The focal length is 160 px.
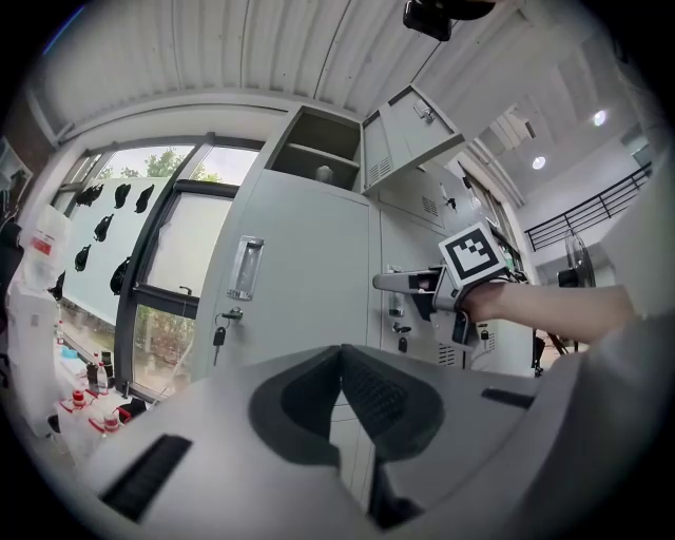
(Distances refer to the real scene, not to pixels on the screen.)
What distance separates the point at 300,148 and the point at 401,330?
1.872ft

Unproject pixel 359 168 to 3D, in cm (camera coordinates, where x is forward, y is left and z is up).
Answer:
(45.5, -7.2, 32.8)

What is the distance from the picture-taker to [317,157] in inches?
17.33

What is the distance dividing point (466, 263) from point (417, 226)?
10.59 inches

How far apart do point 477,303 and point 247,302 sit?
0.327 meters

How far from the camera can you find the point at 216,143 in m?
1.043

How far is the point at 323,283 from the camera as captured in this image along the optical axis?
27.6 centimetres

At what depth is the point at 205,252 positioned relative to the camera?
80.8 cm

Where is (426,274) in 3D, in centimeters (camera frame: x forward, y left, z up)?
(21.8, -13.4, -0.6)

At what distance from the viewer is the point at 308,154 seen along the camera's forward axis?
1.415 feet

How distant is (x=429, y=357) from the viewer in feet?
1.001

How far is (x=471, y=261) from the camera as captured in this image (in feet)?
0.542

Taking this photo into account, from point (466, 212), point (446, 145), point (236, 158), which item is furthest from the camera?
point (236, 158)

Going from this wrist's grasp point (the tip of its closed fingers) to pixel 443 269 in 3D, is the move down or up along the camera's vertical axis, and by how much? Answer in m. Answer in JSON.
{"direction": "up", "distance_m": 0.055}

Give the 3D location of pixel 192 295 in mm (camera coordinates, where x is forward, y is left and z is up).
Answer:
(716, 819, -144)

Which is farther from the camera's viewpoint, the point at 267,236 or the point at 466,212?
the point at 466,212

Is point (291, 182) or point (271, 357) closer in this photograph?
point (271, 357)

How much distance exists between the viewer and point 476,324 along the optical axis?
17.2cm

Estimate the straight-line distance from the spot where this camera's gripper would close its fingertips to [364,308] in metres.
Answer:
0.184

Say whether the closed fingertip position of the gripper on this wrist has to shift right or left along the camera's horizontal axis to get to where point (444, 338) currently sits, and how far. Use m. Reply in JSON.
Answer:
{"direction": "right", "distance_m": 0.142}

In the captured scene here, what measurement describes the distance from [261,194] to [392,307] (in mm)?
349

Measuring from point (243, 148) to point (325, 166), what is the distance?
4.405 feet

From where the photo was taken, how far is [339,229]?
318mm

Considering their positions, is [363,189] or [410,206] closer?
[363,189]

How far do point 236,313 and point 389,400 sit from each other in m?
0.230

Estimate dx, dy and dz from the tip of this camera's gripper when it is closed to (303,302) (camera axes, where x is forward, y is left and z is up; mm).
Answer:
(146, 63, 1)

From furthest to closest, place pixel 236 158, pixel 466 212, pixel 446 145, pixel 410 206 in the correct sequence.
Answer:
1. pixel 236 158
2. pixel 466 212
3. pixel 410 206
4. pixel 446 145
